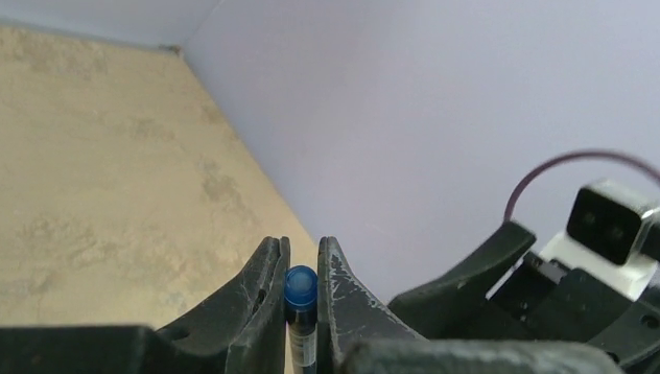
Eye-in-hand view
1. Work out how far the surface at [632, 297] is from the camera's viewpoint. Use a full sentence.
The camera is separated from the surface at [632, 297] by 26 centimetres.
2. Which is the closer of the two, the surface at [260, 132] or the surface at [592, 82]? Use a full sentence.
Between the surface at [260, 132] and the surface at [592, 82], the one more in the foreground is the surface at [592, 82].
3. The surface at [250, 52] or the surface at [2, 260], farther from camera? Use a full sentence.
Ranking the surface at [250, 52] and the surface at [2, 260] by depth, the farther comes out as the surface at [250, 52].
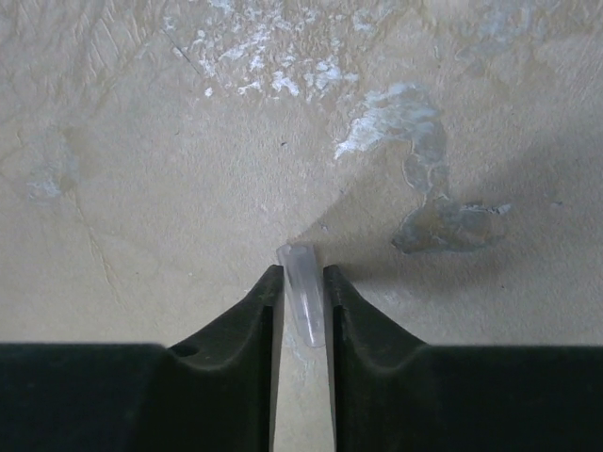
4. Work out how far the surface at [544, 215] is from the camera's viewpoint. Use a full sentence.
The camera is separated from the surface at [544, 215] by 12 centimetres.
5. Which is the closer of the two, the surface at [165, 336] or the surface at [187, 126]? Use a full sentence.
Between the surface at [165, 336] and the surface at [187, 126], the one more in the foreground is the surface at [187, 126].
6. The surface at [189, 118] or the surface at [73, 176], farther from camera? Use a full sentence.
Ranking the surface at [189, 118] and the surface at [73, 176] by depth, the farther comes out as the surface at [73, 176].
